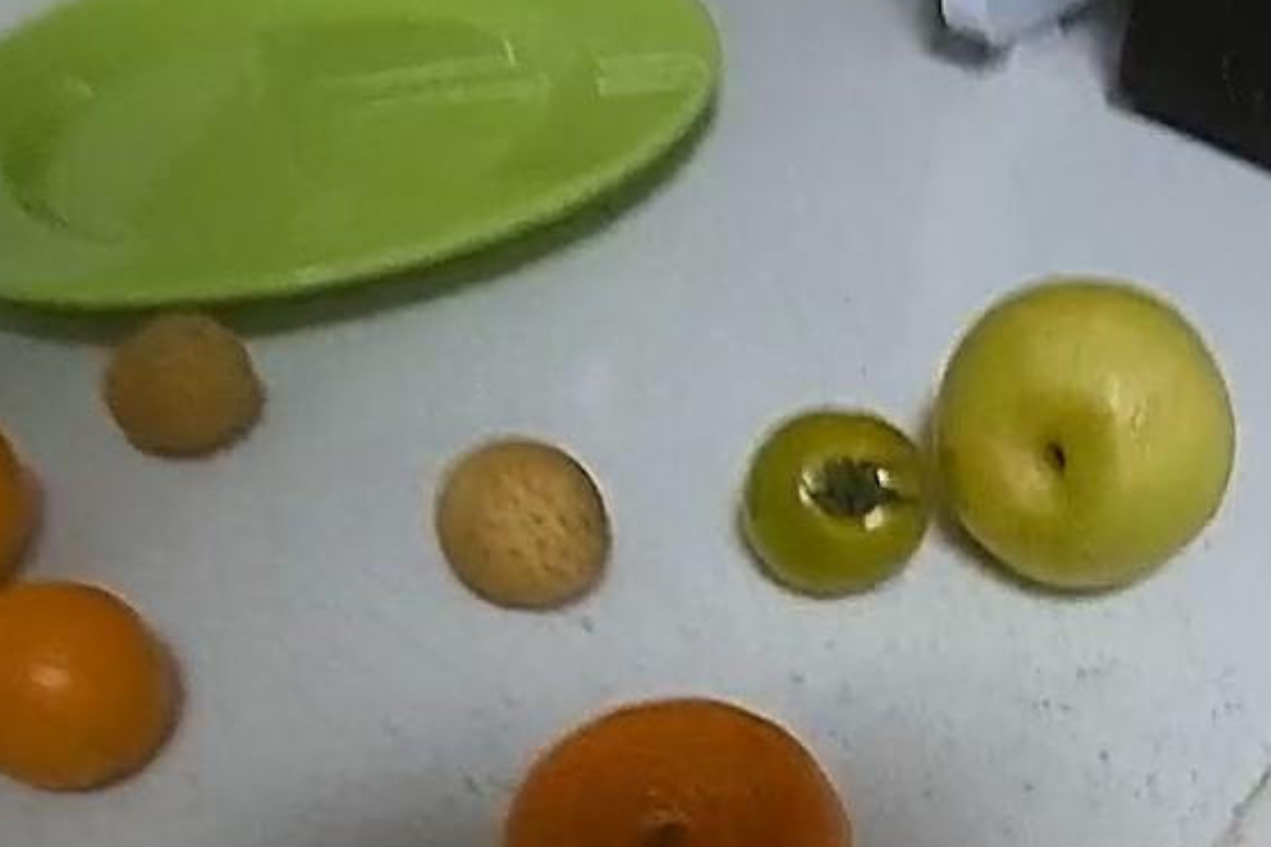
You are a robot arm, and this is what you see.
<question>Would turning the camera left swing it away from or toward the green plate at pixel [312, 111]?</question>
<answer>toward</answer>
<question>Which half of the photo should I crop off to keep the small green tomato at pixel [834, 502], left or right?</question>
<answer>left</answer>
